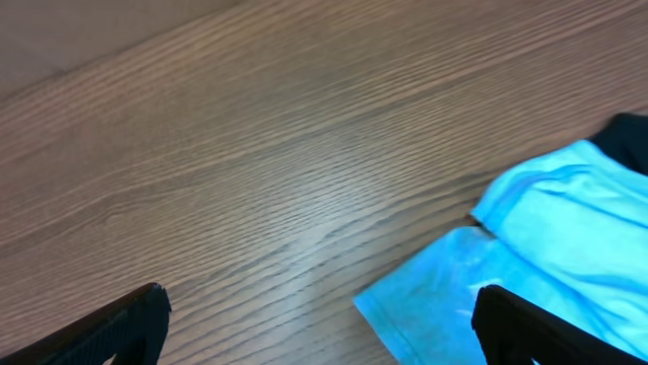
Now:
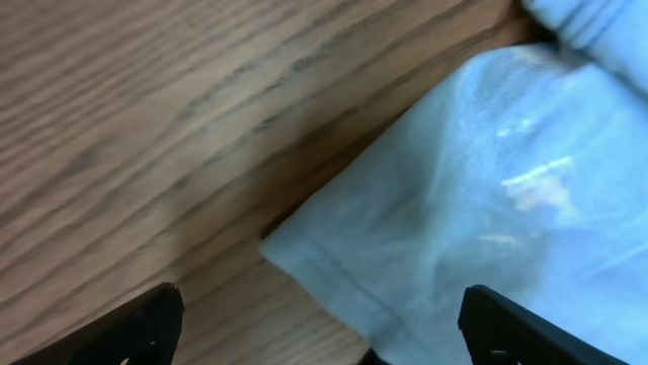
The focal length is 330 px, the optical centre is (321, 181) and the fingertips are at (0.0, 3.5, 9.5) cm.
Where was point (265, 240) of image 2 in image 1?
[356, 297]
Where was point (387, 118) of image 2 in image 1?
[415, 249]
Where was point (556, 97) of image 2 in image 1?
[486, 250]
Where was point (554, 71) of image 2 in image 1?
[485, 239]
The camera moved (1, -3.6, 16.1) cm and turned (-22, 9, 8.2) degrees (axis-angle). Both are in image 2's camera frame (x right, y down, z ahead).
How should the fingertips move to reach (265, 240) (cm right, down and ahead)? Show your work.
Match in image 1: (356, 297)
Lens distortion: small
Corrected for the turn = (356, 297) rotated by (22, -9, -8.2) degrees = (309, 164)
Disparity in y = 164 - 240 = -76 px
Pixels from centre = 164 - 181 = -17 px
Depth = (focal length * move down - pixels from centre * move ahead) / disparity = (330 * (-3.6) - (-17) * 16.1) / (-76) = (-1188 - (-273.7)) / (-76) = -914.3 / (-76) = 12.0 cm
Right of the camera = (x - centre x) * depth / focal length = (265 - 321) * 12.0 / 330 = -2.0 cm
Down from the camera = (y - centre y) * depth / focal length = (240 - 181) * 12.0 / 330 = 2.1 cm
Offset = (right, down, depth) - fingertips = (-2.0, 2.1, 12.0) - (0.0, 3.5, 9.5) = (-2.0, -1.4, 2.5) cm
If I closed now, would that point be between the fingertips? no
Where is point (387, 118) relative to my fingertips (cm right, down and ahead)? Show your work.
Match in image 1: (415, 249)
Lens distortion: small
Corrected for the turn = (415, 249) rotated by (22, -9, -8.2) degrees = (360, 111)
Disparity in x = 360 - 387 = -27 px
Pixels from centre = 360 - 321 = 39 px
Depth = (focal length * move right - pixels from centre * move ahead) / disparity = (330 * 1 - 39 * 16.1) / (-27) = (330 - 627.9) / (-27) = -297.9 / (-27) = 11.0 cm
Right of the camera = (x - centre x) * depth / focal length = (387 - 321) * 11.0 / 330 = 2.2 cm
Down from the camera = (y - centre y) * depth / focal length = (118 - 181) * 11.0 / 330 = -2.1 cm
Offset = (right, down, depth) - fingertips = (2.2, -2.1, 11.0) - (0.0, 3.5, 9.5) = (2.2, -5.6, 1.5) cm
If I closed now, would that point be between the fingertips? no
